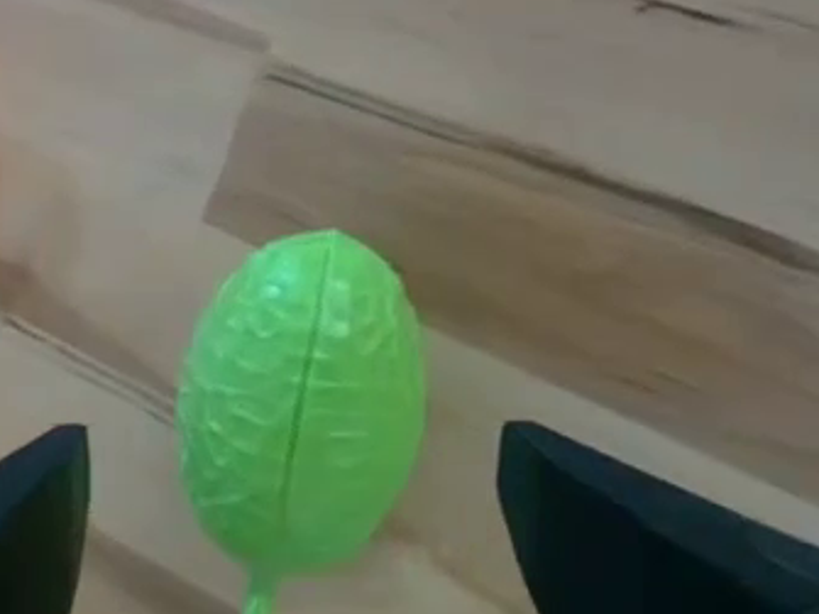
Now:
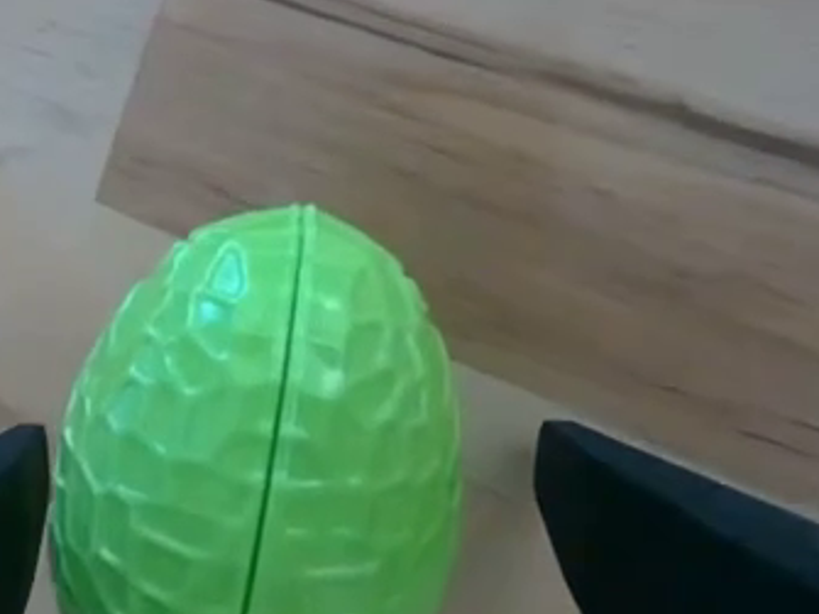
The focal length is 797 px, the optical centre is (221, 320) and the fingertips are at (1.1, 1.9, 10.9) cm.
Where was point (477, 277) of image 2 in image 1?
[445, 271]
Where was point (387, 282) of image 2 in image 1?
[376, 274]
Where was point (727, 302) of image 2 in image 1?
[606, 292]
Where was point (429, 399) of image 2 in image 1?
[398, 342]
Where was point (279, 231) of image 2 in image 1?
[315, 245]
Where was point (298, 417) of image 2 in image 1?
[322, 348]
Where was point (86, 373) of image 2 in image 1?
[198, 323]
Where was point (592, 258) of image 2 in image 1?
[520, 262]
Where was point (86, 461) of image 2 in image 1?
[200, 372]
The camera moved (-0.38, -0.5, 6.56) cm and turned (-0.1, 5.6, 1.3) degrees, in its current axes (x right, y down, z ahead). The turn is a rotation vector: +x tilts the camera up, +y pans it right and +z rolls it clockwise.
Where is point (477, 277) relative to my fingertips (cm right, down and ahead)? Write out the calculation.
In image 1: (445, 271)
Lens distortion: small
Without the rotation = (445, 271) rotated by (0.1, -5.6, -1.3) degrees = (362, 267)
Shift in x = 362 - 477 = -115 px
Pixels from centre = 362 - 221 = 141 px
Depth = (focal length * move right - pixels from centre * move ahead) / shift = (797 * (-0.38) - 141 * 6.56) / (-115) = (-302.86 - 924.96) / (-115) = -1227.82 / (-115) = 10.7 cm
Right of the camera = (x - centre x) * depth / focal length = (477 - 221) * 10.7 / 797 = 3.4 cm
Down from the camera = (y - centre y) * depth / focal length = (277 - 320) * 10.7 / 797 = -0.6 cm
Offset = (right, down, depth) - fingertips = (3.4, -0.6, 10.7) - (1.1, 1.9, 10.9) = (2.3, -2.5, -0.2) cm
Would closing now pinch that exact spot? no
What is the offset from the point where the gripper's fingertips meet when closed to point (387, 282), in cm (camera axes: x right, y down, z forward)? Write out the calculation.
In image 1: (376, 274)
Lens distortion: small
Without the rotation = (376, 274) rotated by (0.1, -5.6, -1.3) degrees = (295, 271)
Shift in x = 295 - 387 = -92 px
Pixels from centre = 295 - 221 = 74 px
Depth = (focal length * move right - pixels from centre * move ahead) / shift = (797 * (-0.38) - 74 * 6.56) / (-92) = (-302.86 - 485.44) / (-92) = -788.3 / (-92) = 8.6 cm
Right of the camera = (x - centre x) * depth / focal length = (387 - 221) * 8.6 / 797 = 1.8 cm
Down from the camera = (y - centre y) * depth / focal length = (282 - 320) * 8.6 / 797 = -0.4 cm
Offset = (right, down, depth) - fingertips = (1.8, -0.4, 8.6) - (1.1, 1.9, 10.9) = (0.7, -2.3, -2.3) cm
Would closing now pinch that exact spot? no
